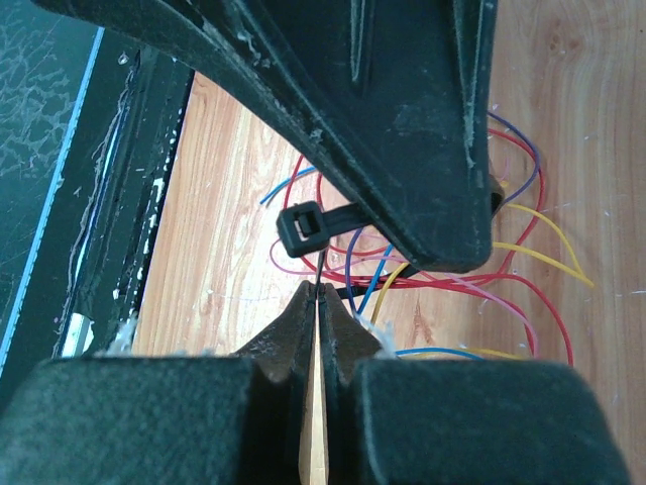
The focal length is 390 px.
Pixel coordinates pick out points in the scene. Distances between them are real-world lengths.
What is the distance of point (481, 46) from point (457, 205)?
3.3cm

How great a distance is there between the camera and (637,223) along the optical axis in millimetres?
205

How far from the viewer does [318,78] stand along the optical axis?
6.8 centimetres

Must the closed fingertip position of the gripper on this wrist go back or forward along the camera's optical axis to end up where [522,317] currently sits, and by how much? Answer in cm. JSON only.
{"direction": "forward", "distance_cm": 6.2}

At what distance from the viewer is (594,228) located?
0.211 metres

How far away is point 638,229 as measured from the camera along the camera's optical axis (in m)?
0.204

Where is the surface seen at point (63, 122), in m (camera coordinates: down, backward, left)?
(-0.114, -0.377, 0.249)

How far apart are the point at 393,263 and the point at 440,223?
17.5 centimetres

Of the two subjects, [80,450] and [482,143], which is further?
[482,143]

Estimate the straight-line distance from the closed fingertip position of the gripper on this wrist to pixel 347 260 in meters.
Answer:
0.096

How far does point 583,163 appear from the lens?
22.0 centimetres

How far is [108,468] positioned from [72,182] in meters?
0.391

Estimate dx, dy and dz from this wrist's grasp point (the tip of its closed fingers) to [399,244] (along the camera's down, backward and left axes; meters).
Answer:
(-0.019, 0.075, -0.021)

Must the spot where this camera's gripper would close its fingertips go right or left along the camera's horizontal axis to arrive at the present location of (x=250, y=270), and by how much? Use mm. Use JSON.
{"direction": "left", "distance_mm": 41}

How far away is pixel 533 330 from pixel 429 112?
0.180 meters

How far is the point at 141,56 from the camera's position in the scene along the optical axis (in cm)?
36.3

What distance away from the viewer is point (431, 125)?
0.071 m

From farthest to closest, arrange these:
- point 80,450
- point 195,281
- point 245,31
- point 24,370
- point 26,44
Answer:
point 26,44 > point 24,370 > point 195,281 > point 245,31 > point 80,450

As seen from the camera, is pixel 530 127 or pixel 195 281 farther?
pixel 195 281

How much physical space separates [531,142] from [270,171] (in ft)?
0.562

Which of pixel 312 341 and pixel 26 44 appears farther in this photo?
pixel 26 44

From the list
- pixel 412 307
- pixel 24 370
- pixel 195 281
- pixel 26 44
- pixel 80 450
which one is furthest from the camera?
pixel 26 44

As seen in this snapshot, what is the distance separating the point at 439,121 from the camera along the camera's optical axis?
0.237ft

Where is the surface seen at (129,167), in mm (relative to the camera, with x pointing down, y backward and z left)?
(-62, -335, 163)

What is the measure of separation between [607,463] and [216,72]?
0.088 m

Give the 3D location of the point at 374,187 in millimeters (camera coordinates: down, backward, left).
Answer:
(-9, -69, -10)

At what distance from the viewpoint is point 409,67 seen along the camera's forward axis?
74 mm
